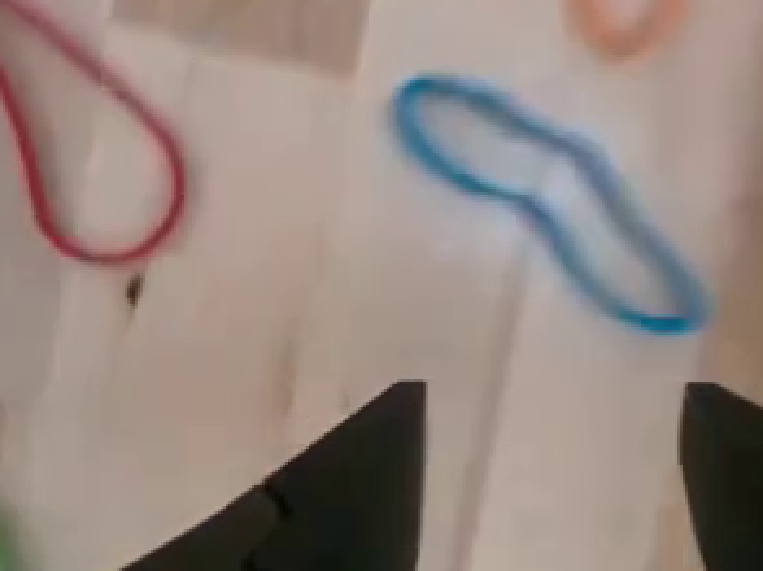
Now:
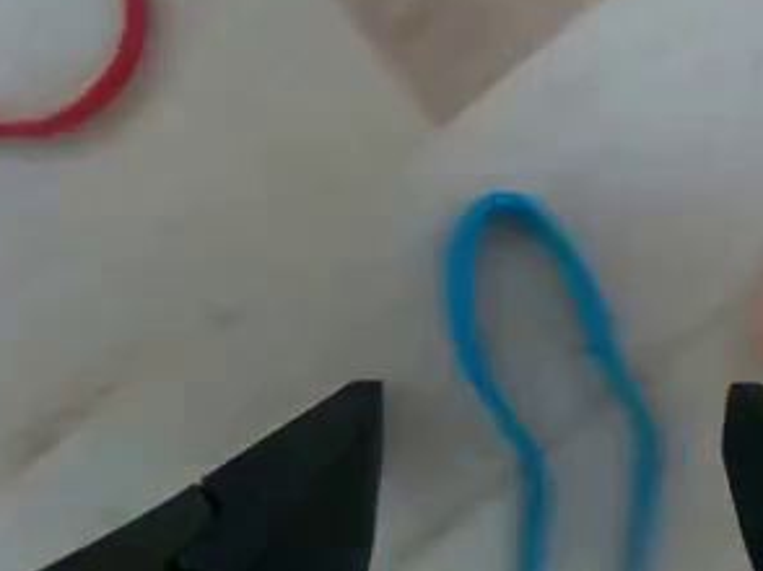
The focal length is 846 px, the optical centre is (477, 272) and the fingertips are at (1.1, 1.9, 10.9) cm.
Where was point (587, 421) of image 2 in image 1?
[545, 165]
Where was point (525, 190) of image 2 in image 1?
[415, 71]
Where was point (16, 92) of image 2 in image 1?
[140, 222]
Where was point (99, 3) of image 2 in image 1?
[143, 146]
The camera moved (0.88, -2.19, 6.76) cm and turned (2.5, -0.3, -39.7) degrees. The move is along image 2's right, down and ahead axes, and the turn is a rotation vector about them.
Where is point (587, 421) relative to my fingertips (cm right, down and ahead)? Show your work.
In image 1: (545, 165)
Lens distortion: small
Corrected for the turn = (545, 165) rotated by (-2.5, 0.3, 39.7) degrees = (589, 269)
Shift in y = 269 - 421 = -152 px
Pixels from centre = 269 - 272 = -3 px
Depth = (focal length * move down - pixels from centre * move ahead) / shift = (846 * (-2.19) - (-3) * 6.76) / (-152) = (-1852.74 - (-20.28)) / (-152) = -1832.46 / (-152) = 12.1 cm
Right of the camera = (x - centre x) * depth / focal length = (587 - 477) * 12.1 / 846 = 1.6 cm
Down from the camera = (y - centre y) * depth / focal length = (421 - 272) * 12.1 / 846 = 2.1 cm
From the fingertips = (right, down, depth) - fingertips = (1.6, 2.1, 12.1) - (1.1, 1.9, 10.9) = (0.5, 0.2, 1.2) cm
Between the fingers? maybe
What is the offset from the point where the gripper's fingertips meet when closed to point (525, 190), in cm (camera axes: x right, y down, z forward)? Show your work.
In image 1: (415, 71)
Lens distortion: small
Corrected for the turn = (415, 71) rotated by (-2.5, 0.3, 39.7) degrees = (549, 115)
Shift in y = 115 - 190 = -75 px
Pixels from centre = 115 - 272 = -157 px
Depth = (focal length * move down - pixels from centre * move ahead) / shift = (846 * (-2.19) - (-157) * 6.76) / (-75) = (-1852.74 - (-1061.32)) / (-75) = -791.42 / (-75) = 10.6 cm
Right of the camera = (x - centre x) * depth / focal length = (525 - 477) * 10.6 / 846 = 0.6 cm
Down from the camera = (y - centre y) * depth / focal length = (190 - 272) * 10.6 / 846 = -1.0 cm
From the fingertips = (right, down, depth) - fingertips = (0.6, -1.0, 10.6) - (1.1, 1.9, 10.9) = (-0.5, -2.9, -0.3) cm
Between the fingers? no
